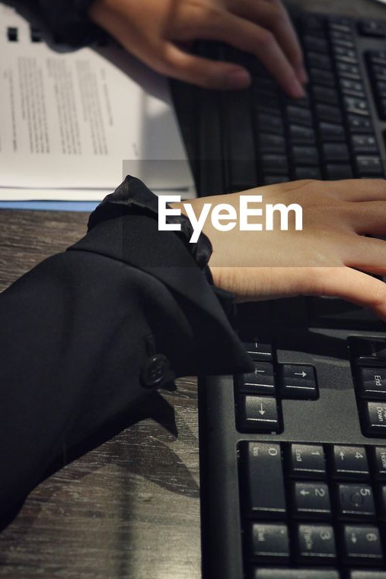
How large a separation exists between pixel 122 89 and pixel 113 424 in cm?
31

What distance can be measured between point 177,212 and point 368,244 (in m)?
0.13

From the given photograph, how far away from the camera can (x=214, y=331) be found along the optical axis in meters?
0.45

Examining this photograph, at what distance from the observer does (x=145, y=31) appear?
67 cm

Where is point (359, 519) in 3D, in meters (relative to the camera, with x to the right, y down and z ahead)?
(0.09, 0.12, 0.42)

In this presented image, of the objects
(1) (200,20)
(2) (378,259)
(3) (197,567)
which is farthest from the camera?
(1) (200,20)

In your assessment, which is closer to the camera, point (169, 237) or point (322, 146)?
point (169, 237)

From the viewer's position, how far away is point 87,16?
2.22ft

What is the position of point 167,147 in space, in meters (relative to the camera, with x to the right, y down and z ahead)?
(-0.02, -0.11, 0.61)

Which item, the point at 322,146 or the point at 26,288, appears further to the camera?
the point at 322,146

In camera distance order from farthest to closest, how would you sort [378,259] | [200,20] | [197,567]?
[200,20] > [378,259] > [197,567]

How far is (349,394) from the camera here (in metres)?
0.47

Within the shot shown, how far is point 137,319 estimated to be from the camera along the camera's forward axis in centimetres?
47

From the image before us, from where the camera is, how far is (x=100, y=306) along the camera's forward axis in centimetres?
46

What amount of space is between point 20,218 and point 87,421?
173 mm

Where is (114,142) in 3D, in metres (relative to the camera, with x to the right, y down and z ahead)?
(-0.06, -0.11, 0.60)

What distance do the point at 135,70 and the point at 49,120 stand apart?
0.12 m

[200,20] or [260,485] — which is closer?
[260,485]

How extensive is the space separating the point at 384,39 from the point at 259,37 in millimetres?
139

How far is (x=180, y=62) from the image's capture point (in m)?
0.65

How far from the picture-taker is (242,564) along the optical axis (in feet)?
1.33

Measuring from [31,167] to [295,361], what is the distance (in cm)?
24

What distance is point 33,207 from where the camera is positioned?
56 centimetres
